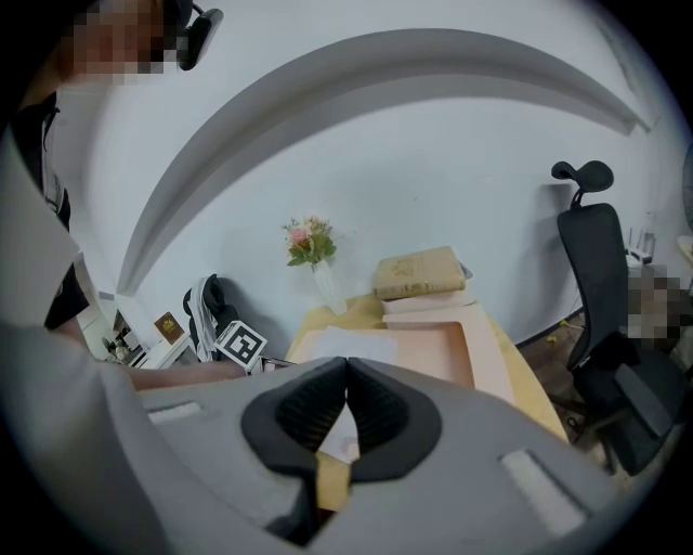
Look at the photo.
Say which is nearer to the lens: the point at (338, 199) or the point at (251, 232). point at (338, 199)
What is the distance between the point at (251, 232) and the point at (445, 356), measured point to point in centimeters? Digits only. 73.9
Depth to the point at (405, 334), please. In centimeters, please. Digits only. 40.1
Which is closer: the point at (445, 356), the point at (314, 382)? point at (314, 382)
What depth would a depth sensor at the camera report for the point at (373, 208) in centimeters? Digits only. 50.4
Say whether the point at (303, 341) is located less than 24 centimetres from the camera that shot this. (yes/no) no
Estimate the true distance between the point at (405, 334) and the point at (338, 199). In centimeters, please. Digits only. 45.2
